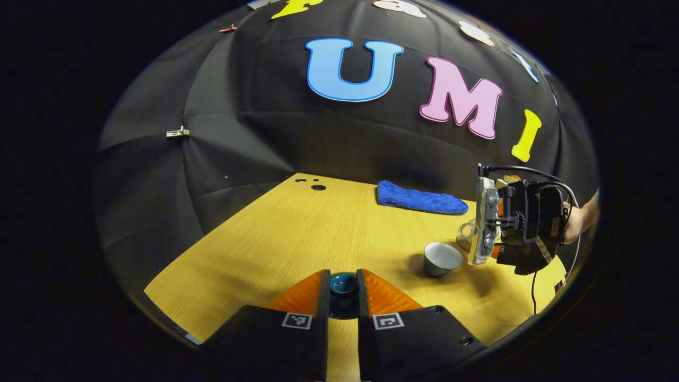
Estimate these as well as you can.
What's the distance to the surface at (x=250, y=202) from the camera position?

723 mm

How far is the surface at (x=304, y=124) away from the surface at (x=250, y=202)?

469 mm

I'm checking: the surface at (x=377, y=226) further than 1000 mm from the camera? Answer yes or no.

no

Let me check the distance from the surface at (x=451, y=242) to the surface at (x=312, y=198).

438 mm

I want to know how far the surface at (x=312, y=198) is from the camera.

543 mm

